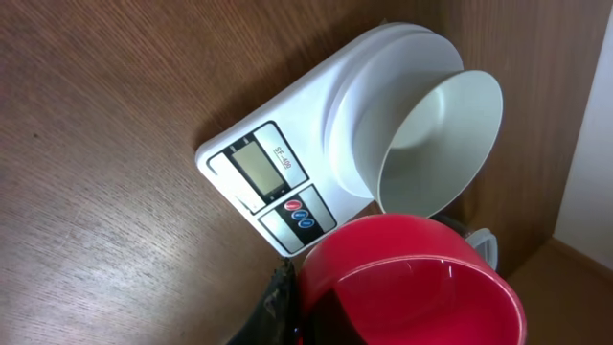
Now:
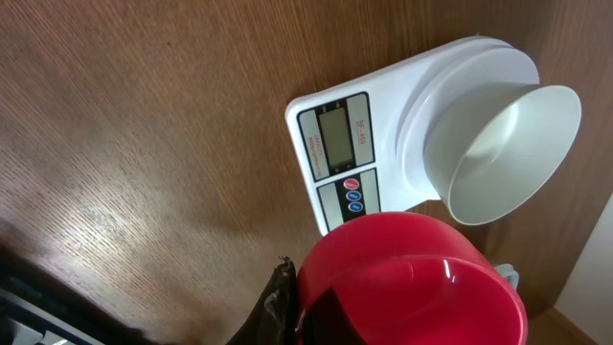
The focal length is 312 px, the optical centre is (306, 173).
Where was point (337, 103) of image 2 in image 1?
[245, 140]
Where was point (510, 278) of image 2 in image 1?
[488, 242]
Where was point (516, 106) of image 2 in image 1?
[440, 92]
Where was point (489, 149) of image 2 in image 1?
[428, 134]
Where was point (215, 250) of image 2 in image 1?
[178, 299]
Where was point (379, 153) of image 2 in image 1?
[311, 170]
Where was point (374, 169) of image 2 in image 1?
[311, 185]
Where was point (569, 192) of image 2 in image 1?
[536, 133]
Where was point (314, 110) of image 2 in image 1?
[223, 153]
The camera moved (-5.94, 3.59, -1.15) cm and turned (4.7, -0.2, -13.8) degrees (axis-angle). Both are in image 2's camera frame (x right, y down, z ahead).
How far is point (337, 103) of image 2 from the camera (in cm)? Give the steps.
In image 1: (245, 140)
Lens distortion: small
Without the rotation = (245, 140) rotated by (-4.7, 0.2, 13.8) degrees = (253, 152)
Shift in x = 253 - 337 = -84 px
Pixels from centre = 253 - 306 = -53 px
Depth = (focal length × move right - pixels from centre × move ahead) / shift = (312 × (-5.94) - (-53) × (-1.15)) / (-84) = (-1853.28 - 60.95) / (-84) = -1914.23 / (-84) = 22.8 cm
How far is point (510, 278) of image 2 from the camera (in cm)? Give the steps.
In image 1: (488, 242)
Lens distortion: small
Without the rotation = (488, 242) rotated by (-4.7, 0.2, 13.8) degrees = (469, 313)
Shift in x = 469 - 510 = -41 px
Pixels from centre = 469 - 306 = 163 px
Depth = (focal length × move right - pixels from centre × move ahead) / shift = (312 × (-5.94) - 163 × (-1.15)) / (-41) = (-1853.28 - (-187.45)) / (-41) = -1665.83 / (-41) = 40.6 cm
